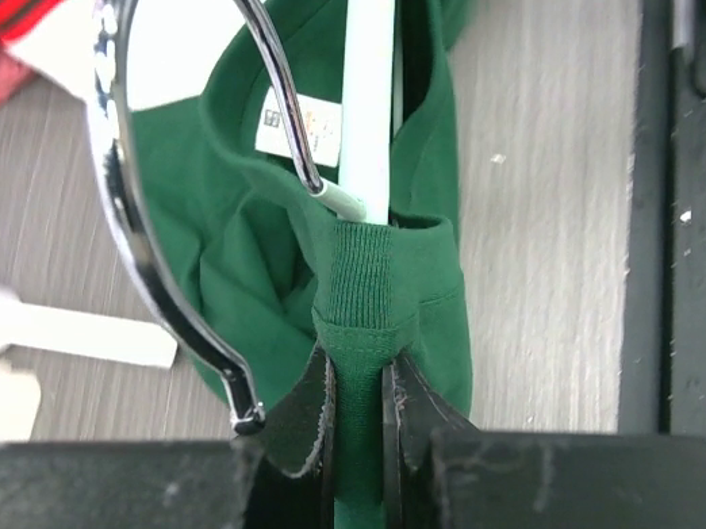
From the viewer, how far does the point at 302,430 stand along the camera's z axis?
0.085 metres

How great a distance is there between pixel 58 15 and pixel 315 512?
505 mm

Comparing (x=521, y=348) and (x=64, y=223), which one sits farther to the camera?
(x=64, y=223)

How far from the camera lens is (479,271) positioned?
0.389 metres

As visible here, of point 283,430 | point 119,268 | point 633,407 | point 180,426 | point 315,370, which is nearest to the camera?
point 283,430

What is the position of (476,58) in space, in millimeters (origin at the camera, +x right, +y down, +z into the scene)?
(99, -163, 424)

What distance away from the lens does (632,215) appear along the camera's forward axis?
0.381 m

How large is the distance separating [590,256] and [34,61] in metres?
0.465

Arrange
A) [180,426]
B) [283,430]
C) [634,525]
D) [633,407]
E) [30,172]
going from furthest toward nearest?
[30,172]
[180,426]
[633,407]
[283,430]
[634,525]

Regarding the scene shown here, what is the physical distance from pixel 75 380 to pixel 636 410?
43.3 centimetres

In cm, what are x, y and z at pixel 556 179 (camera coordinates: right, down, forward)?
(15.2, -6.3, 39.1)

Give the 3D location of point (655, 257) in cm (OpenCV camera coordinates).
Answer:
(21.8, -0.5, 37.2)

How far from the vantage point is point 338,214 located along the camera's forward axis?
0.406ft

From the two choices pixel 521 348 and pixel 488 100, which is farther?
pixel 488 100

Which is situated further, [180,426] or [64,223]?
[64,223]

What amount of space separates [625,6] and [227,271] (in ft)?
1.192

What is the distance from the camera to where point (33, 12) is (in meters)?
0.439

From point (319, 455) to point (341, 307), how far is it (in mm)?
46

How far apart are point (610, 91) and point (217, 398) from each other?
0.381m

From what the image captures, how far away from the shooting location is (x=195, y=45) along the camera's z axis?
460 mm

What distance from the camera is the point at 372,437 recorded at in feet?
0.380

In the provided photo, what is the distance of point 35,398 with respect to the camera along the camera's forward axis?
441 millimetres

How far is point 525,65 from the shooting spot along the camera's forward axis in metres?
0.414
